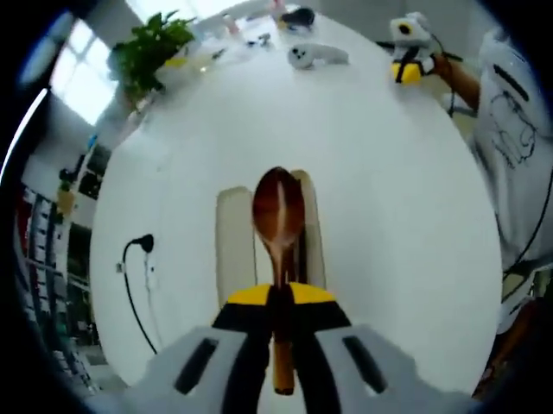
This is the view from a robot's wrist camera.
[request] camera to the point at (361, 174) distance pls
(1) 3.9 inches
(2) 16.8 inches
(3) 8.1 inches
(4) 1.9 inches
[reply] (3) 8.1 inches
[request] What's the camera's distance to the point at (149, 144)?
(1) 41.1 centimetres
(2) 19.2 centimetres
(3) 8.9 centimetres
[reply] (1) 41.1 centimetres
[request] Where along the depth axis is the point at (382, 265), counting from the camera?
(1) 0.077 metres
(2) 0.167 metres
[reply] (2) 0.167 metres
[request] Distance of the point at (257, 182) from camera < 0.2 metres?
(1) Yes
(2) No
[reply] (2) No
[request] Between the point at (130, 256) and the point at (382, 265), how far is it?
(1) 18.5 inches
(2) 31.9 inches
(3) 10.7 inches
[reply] (1) 18.5 inches
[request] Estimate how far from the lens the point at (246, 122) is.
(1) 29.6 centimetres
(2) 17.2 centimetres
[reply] (1) 29.6 centimetres
